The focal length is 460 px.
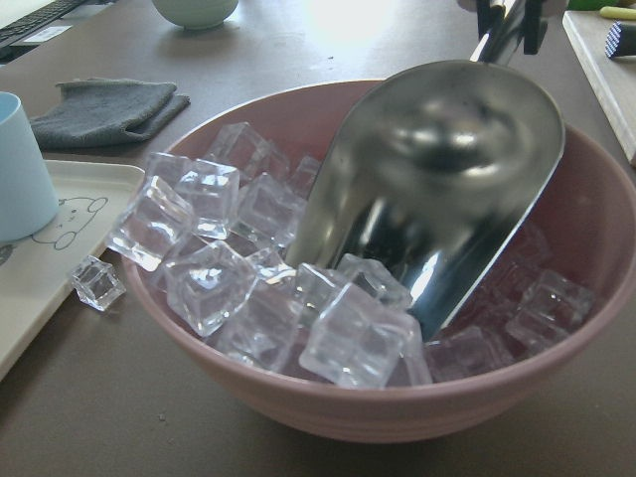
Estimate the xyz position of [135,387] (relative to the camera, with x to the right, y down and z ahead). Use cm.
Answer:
(-9.4, 7.5, 23.8)

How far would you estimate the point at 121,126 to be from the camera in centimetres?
41.5

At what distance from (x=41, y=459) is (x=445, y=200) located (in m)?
0.219

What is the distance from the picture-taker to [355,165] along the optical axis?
0.712 ft

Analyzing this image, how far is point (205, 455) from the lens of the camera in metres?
0.208

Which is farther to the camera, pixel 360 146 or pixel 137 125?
pixel 137 125

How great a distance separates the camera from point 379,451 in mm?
204

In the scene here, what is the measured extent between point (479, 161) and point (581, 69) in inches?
14.53

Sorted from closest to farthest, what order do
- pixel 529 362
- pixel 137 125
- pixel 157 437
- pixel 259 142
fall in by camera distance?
1. pixel 529 362
2. pixel 157 437
3. pixel 259 142
4. pixel 137 125

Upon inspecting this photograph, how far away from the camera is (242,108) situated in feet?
0.799

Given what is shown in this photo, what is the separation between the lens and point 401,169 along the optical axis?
0.210 meters

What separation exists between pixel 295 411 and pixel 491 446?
0.362 feet

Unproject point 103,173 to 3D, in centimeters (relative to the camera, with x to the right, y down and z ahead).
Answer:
(-17.7, -5.6, 38.2)

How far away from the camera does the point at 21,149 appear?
30.5 centimetres

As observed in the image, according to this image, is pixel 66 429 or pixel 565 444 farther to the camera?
pixel 66 429

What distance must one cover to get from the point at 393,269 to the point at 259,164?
9.4 centimetres

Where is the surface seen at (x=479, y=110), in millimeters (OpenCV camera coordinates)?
(73, -59, 208)

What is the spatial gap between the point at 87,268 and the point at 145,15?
2.046ft

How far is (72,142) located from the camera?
425mm

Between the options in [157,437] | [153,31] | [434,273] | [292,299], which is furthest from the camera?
[153,31]

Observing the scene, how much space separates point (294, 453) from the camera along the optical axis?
0.206m

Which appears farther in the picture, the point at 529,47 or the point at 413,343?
the point at 529,47

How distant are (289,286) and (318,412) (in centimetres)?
4.6
